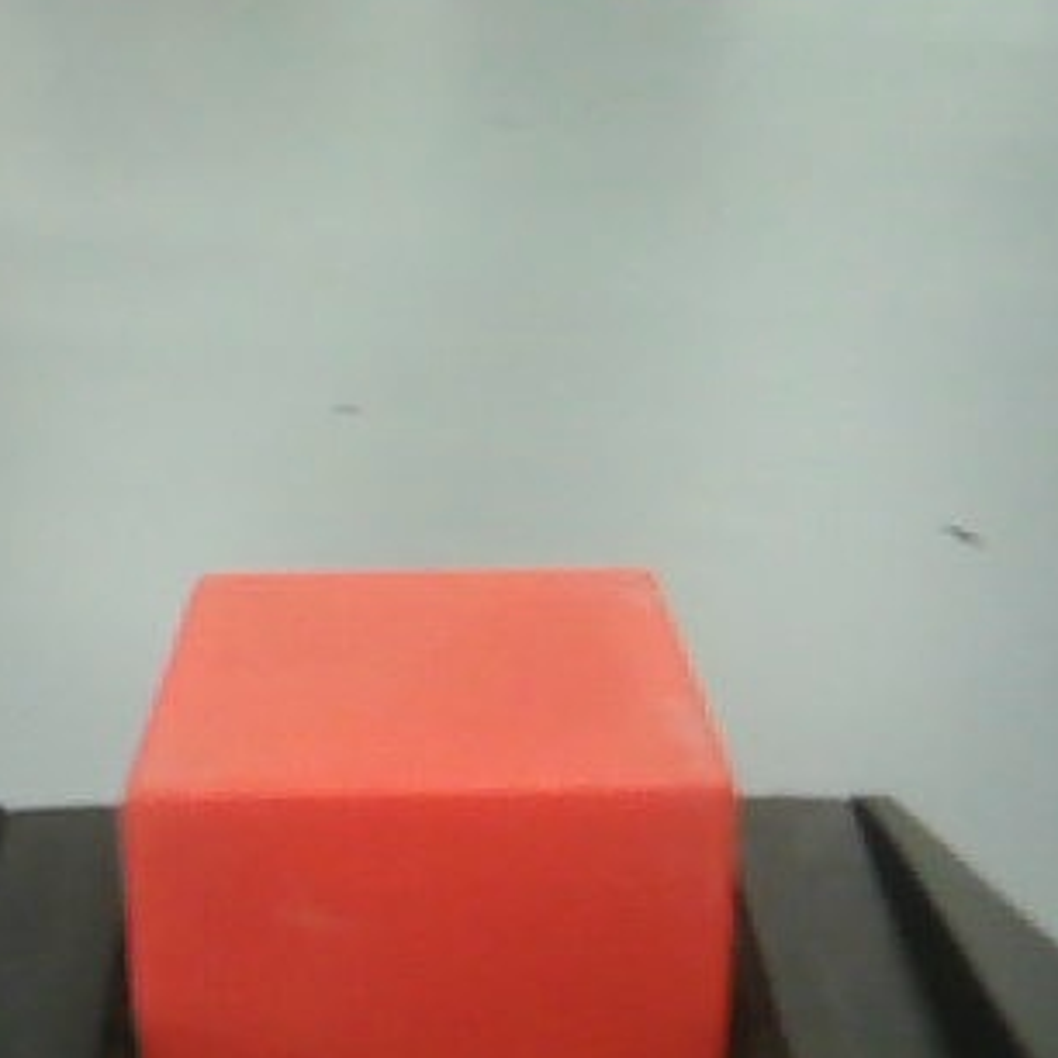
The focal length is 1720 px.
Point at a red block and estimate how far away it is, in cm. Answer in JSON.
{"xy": [430, 803], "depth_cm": 9.7}
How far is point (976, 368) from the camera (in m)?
2.069
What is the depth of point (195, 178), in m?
2.598
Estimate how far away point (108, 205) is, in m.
2.505
